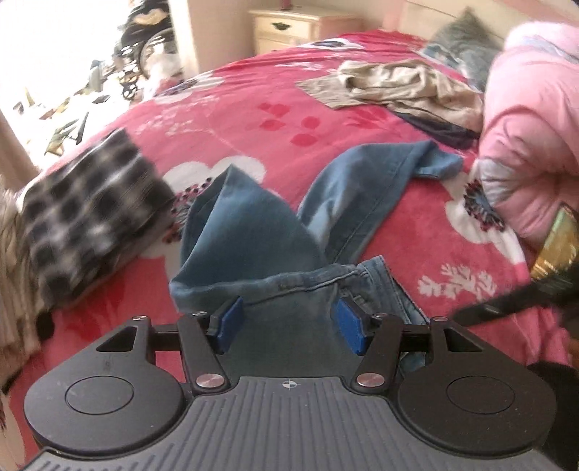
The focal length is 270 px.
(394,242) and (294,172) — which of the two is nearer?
(394,242)

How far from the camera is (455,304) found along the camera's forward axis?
0.28 m

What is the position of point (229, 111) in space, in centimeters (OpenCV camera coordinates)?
(-13.3, -27.7, 54.2)

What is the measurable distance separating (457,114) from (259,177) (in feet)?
1.52

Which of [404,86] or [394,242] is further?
[404,86]

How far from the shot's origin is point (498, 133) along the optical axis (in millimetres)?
298

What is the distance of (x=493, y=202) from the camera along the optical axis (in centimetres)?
35.4

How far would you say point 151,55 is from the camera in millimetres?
1375

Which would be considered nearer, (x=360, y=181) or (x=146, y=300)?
(x=146, y=300)

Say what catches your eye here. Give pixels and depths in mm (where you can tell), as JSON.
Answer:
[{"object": "pink bed", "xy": [253, 109], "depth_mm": 543}, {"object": "jeans", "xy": [253, 236]}]

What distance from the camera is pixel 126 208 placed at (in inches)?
12.26

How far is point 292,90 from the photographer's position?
593 mm

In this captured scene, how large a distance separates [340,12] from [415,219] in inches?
57.15

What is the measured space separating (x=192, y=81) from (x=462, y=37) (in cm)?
100.5

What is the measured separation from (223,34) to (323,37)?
2.201 ft

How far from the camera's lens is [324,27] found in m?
1.03

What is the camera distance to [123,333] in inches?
3.11

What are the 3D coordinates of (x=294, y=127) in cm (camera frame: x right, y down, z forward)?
(0.6, -21.3, 49.9)
